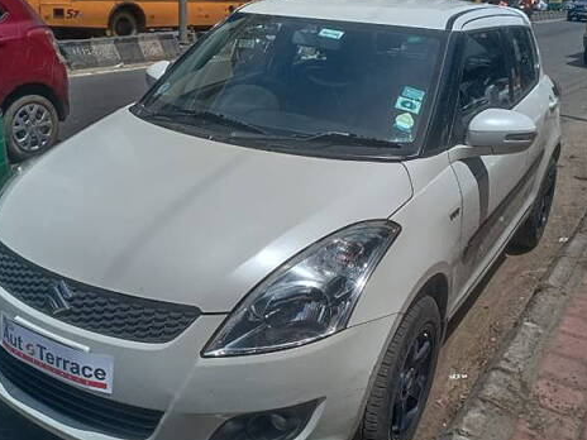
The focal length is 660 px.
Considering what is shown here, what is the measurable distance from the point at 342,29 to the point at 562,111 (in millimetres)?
9167

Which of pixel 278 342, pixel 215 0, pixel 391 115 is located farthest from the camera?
pixel 215 0

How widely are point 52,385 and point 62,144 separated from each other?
1241mm

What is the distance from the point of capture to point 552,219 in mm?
5962

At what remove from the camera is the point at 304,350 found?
2062mm

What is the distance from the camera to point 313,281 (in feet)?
7.01

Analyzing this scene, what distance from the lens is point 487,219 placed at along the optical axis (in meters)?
3.34

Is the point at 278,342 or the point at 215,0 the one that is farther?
the point at 215,0

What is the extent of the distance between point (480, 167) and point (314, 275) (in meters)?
1.37

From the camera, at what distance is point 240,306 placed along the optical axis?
2.05 m

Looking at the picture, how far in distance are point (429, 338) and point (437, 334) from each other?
0.20ft

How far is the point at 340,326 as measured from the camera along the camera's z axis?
2.12 meters

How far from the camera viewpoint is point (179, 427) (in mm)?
2063

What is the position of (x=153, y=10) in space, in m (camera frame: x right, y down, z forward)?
(-3.56, -5.33, 16.77)

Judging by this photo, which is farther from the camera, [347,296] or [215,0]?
[215,0]

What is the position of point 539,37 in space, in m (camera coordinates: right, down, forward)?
(10.05, -7.47, 27.09)

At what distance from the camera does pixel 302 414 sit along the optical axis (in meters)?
2.13

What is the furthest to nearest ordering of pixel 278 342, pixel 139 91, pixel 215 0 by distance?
pixel 215 0, pixel 139 91, pixel 278 342

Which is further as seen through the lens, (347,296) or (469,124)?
(469,124)

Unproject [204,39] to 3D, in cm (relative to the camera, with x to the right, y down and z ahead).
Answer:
(-51, -102, 375)

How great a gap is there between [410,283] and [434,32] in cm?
139

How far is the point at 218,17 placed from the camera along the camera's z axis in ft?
61.6

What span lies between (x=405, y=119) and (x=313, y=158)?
497mm
